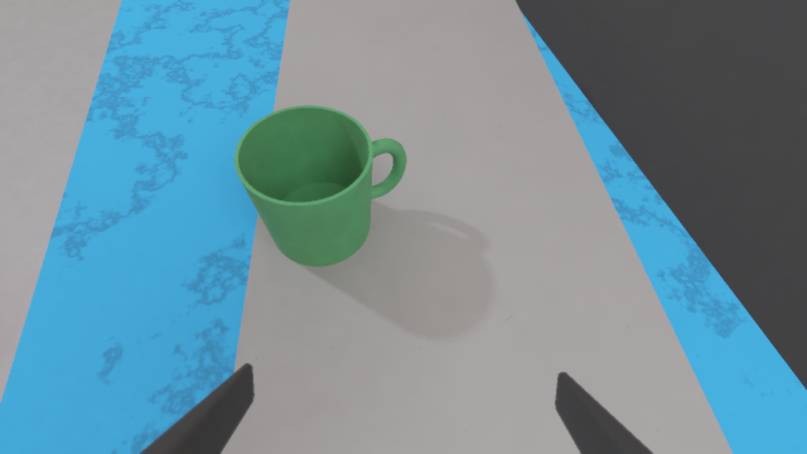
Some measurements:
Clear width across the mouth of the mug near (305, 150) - 7.7 centimetres
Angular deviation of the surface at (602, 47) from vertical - 0 deg
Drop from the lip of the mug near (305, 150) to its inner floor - 7.5 centimetres
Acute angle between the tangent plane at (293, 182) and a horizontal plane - 87 deg
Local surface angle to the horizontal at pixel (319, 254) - 88 deg
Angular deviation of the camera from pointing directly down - 32 deg
